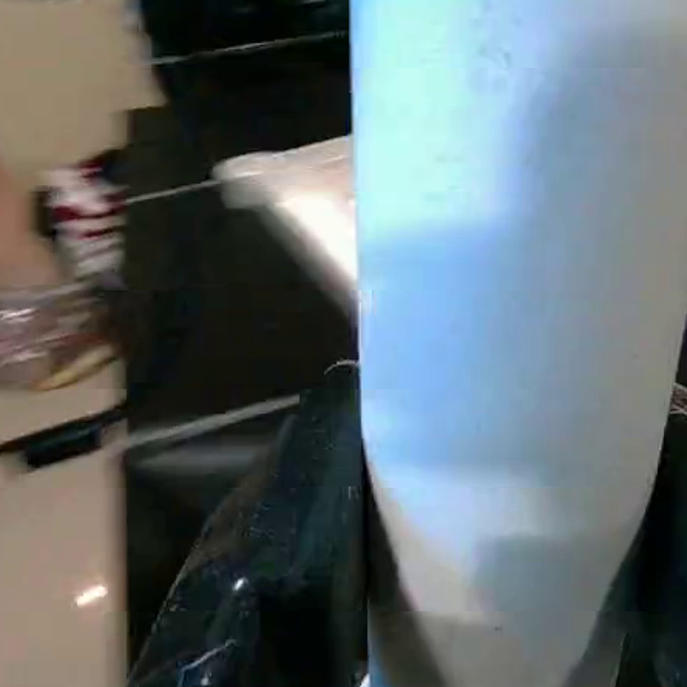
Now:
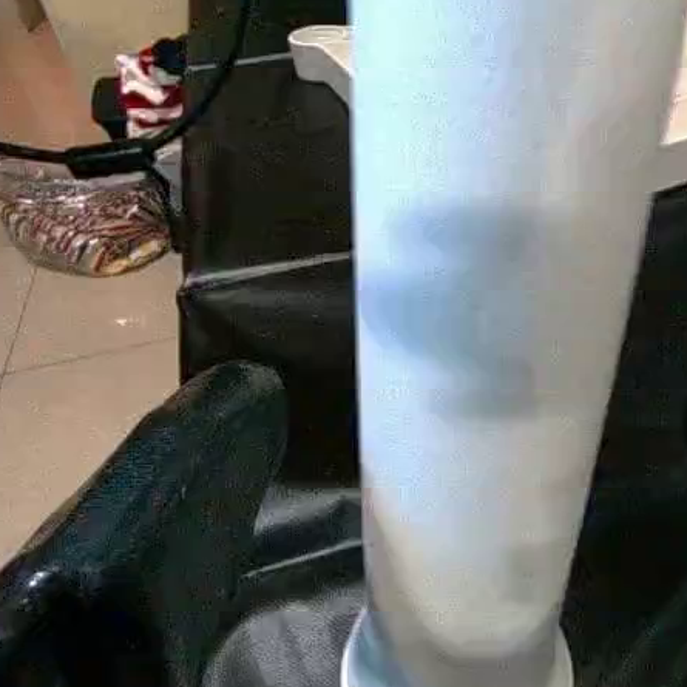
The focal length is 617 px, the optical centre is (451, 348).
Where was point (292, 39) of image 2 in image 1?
[220, 174]
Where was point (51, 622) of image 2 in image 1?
on the gripper
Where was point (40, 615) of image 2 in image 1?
on the gripper
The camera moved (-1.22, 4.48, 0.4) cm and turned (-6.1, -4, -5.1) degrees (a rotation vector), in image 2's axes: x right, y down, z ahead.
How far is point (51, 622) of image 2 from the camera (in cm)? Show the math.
Match in image 1: it moves with the camera, so can't triangulate
Depth ≈ 5.2 cm
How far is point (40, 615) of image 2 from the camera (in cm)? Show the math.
Match in image 1: it moves with the camera, so can't triangulate
Depth ≈ 5.2 cm
